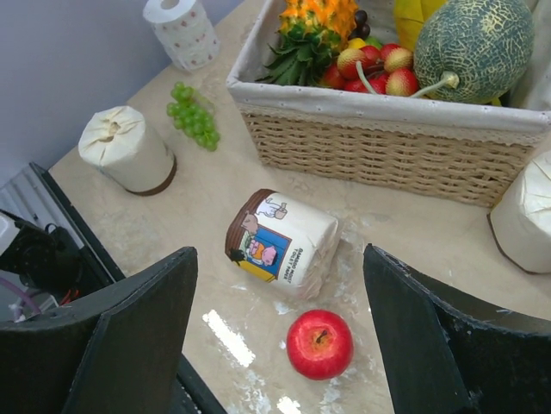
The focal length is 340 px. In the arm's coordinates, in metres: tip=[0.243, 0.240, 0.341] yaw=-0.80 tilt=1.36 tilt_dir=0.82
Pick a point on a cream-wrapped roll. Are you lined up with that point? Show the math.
Cream-wrapped roll: at (281, 241)
Going straight down, the gripper lands at: (332, 334)
Error right in the image ≈ -0.047 m
Error up in the image ≈ 0.098 m
Image right, in the arm's axes = (cos(yaw), sin(yaw)) = (cos(-0.80), sin(-0.80)) = (0.697, -0.717)
Image up, in the arm's axes = (-sin(yaw), cos(yaw)) = (0.717, 0.697)
Move = error right × image right + error up × image up = -0.047 × (0.697, -0.717) + 0.098 × (0.717, 0.697) = (0.038, 0.102) m
Goal = tip + move = (0.243, 0.240) + (0.038, 0.102) = (0.281, 0.342) m
Distance to move = √(0.038² + 0.102²) = 0.109 m
Lined up (within 0.02 m)? 0.109 ≥ 0.02, so no
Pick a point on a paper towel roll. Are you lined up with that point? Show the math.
Paper towel roll: at (119, 144)
Going straight down, the gripper lands at: (332, 334)
Error right in the image ≈ -0.292 m
Error up in the image ≈ 0.267 m
Image right, in the arm's axes = (cos(yaw), sin(yaw)) = (cos(-0.80), sin(-0.80)) = (0.697, -0.717)
Image up, in the arm's axes = (-sin(yaw), cos(yaw)) = (0.717, 0.697)
Move = error right × image right + error up × image up = -0.292 × (0.697, -0.717) + 0.267 × (0.717, 0.697) = (-0.012, 0.395) m
Goal = tip + move = (0.243, 0.240) + (-0.012, 0.395) = (0.231, 0.635) m
Distance to move = √((-0.012)² + 0.395²) = 0.395 m
Lined up (within 0.02 m)? 0.395 ≥ 0.02, so no
